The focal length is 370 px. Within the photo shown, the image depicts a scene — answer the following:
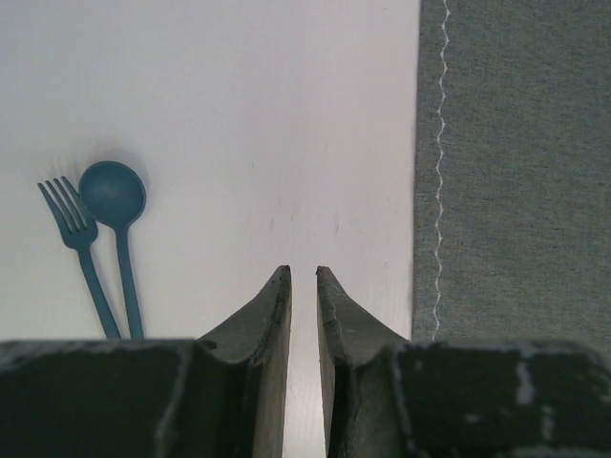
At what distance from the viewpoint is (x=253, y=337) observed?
0.262 ft

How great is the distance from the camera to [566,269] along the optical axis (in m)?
0.309

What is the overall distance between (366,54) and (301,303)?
19.8 cm

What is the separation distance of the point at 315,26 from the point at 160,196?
173 mm

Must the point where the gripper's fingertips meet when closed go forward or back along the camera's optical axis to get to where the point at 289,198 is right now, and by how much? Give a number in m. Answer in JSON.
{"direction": "forward", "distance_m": 0.128}

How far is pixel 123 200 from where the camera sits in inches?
9.71

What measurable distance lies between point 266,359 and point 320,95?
251 mm

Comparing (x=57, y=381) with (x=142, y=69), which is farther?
(x=142, y=69)

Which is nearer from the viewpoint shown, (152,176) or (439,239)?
(152,176)

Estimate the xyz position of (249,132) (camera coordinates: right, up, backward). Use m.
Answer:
(-0.043, 0.072, -0.274)

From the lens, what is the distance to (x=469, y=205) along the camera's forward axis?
11.69 inches

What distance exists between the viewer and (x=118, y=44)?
262 millimetres

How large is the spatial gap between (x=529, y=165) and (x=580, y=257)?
90 mm

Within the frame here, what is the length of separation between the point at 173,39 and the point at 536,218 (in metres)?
0.317

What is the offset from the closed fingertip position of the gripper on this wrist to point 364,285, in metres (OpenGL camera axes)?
(0.045, -0.024, -0.134)

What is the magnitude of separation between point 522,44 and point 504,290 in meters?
0.206

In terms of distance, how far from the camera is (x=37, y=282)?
0.251 metres

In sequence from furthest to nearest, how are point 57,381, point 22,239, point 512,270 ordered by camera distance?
point 512,270, point 22,239, point 57,381

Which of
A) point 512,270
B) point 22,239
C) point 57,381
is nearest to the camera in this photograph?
point 57,381

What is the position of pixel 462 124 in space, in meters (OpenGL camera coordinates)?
(0.124, 0.085, -0.297)

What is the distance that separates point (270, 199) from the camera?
0.275 m

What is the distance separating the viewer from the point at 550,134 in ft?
1.014

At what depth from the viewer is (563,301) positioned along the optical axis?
0.308 m

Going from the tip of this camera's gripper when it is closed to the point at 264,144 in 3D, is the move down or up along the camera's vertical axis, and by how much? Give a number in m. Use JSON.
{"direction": "up", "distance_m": 0.082}

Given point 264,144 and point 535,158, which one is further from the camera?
point 535,158

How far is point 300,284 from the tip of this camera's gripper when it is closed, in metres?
0.129

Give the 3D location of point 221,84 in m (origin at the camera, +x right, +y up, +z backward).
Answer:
(-0.063, 0.107, -0.271)
